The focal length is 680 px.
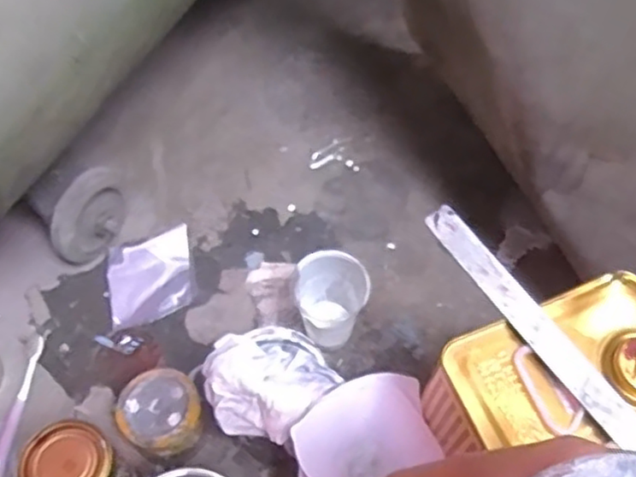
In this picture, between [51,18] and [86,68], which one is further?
[86,68]

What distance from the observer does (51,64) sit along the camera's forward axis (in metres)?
0.535

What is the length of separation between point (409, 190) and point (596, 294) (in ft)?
1.245

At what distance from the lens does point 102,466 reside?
531mm

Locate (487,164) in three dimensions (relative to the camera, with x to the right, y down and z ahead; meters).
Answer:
(0.217, -0.093, 0.872)

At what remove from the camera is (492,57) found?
0.629 metres

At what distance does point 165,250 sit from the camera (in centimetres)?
77.7

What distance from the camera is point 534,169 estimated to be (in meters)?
0.638

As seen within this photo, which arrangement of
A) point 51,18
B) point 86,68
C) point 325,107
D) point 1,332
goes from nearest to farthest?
point 51,18 → point 86,68 → point 1,332 → point 325,107

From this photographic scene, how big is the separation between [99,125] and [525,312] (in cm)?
60.0

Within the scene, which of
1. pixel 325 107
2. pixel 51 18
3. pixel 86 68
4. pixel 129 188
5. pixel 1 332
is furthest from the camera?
pixel 325 107

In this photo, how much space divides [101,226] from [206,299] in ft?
0.452

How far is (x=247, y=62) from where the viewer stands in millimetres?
964

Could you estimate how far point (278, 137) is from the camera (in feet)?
2.954

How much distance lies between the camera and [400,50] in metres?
0.979

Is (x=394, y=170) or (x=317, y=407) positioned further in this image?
(x=394, y=170)

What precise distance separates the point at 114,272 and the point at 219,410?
28.2cm

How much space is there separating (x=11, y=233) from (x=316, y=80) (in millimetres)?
447

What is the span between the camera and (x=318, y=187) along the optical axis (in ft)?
2.811

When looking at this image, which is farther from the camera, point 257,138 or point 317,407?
point 257,138

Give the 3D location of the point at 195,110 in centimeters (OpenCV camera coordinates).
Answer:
(-15.8, -16.4, 89.8)

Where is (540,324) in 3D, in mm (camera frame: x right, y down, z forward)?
(155, 60, 465)

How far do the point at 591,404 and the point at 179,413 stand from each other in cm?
36.8
